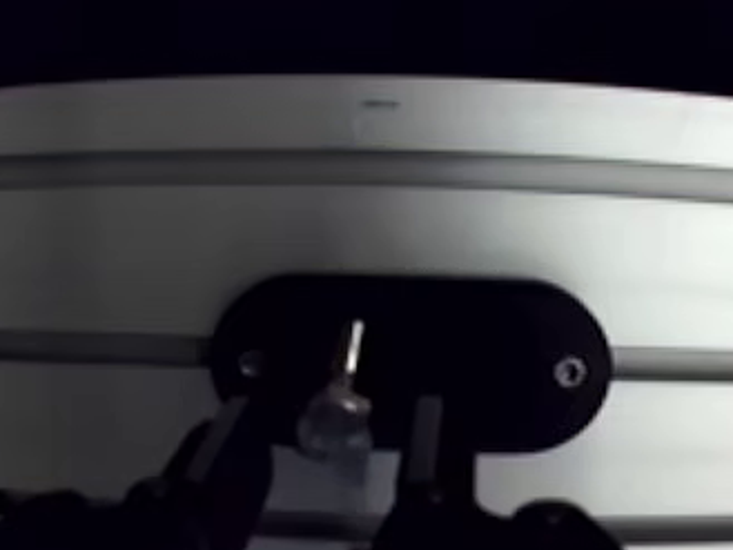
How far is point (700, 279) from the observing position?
0.218 metres

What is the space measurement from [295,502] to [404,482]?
10.1 centimetres

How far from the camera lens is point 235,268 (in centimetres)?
22.9

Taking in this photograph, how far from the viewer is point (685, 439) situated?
0.224 metres

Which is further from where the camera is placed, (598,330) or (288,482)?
(288,482)

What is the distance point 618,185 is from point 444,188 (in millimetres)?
47

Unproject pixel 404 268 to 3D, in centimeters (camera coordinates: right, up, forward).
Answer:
(1.0, 0.2, 22.5)

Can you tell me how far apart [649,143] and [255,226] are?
106 millimetres

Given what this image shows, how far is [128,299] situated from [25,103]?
0.064m

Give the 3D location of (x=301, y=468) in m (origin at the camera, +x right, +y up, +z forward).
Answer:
(-0.019, -0.054, 0.235)

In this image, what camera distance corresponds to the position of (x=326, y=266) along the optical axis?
227 mm

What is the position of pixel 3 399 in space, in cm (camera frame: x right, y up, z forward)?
(-11.1, -3.5, 24.0)

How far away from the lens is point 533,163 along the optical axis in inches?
8.82

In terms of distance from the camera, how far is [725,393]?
0.726ft

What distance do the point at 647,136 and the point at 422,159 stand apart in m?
0.060

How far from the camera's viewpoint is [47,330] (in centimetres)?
23.6

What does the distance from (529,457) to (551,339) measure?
0.118 feet

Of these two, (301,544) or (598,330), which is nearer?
(598,330)

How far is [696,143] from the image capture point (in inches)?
8.41

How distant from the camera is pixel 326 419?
0.575ft

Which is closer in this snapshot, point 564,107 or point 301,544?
point 564,107
